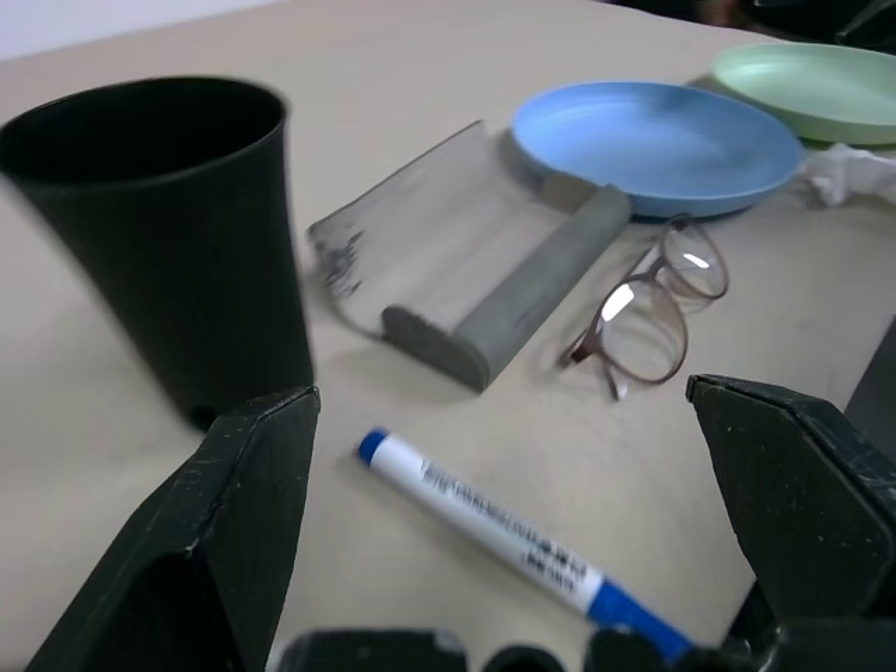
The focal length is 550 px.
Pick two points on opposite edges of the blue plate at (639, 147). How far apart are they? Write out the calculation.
True size ≈ 17.6 cm
Endpoints: (512, 129), (795, 169)
Size in the image = sqrt((795 - 512)^2 + (169 - 129)^2) = 286 px
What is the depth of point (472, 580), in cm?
17.5
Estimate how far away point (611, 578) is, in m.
0.175
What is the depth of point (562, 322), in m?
0.257
